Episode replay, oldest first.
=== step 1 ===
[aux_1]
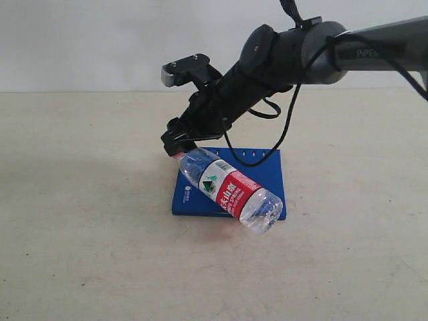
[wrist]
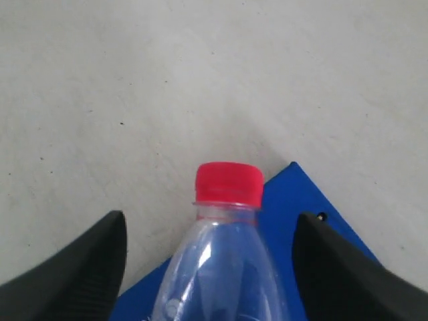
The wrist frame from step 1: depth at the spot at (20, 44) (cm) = 27
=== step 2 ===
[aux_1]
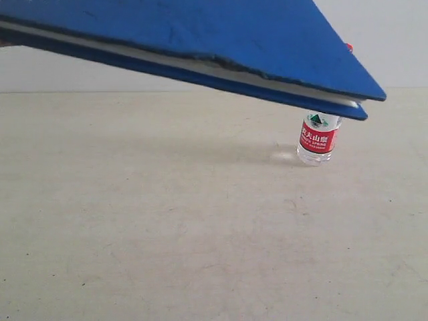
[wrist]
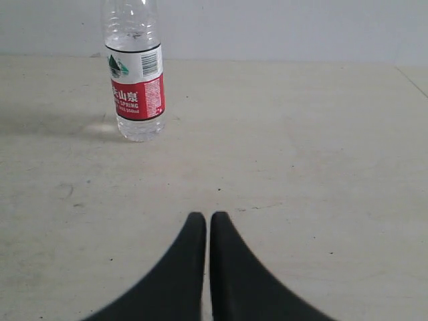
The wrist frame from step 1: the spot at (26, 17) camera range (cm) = 28
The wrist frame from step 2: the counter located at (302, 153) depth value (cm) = 42
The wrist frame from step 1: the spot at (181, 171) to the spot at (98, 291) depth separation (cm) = 13
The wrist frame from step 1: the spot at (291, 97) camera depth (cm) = 22
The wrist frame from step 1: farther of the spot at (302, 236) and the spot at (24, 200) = spot at (24, 200)
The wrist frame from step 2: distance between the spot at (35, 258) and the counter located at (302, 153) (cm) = 32
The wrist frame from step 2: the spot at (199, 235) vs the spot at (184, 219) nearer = spot at (199, 235)
